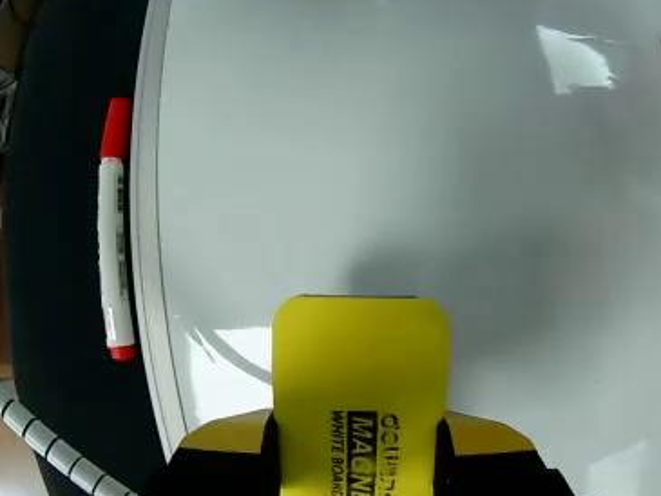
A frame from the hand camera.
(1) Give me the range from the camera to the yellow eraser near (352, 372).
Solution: 9 cm
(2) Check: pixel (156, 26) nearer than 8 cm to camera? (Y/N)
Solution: N
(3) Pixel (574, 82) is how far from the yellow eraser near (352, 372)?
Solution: 20 cm
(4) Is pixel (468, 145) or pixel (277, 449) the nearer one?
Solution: Pixel (277, 449)
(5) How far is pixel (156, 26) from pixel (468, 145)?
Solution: 20 cm
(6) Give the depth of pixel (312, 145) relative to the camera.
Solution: 18 cm
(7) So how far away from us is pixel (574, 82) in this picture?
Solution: 17 cm
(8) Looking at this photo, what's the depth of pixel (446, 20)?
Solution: 18 cm
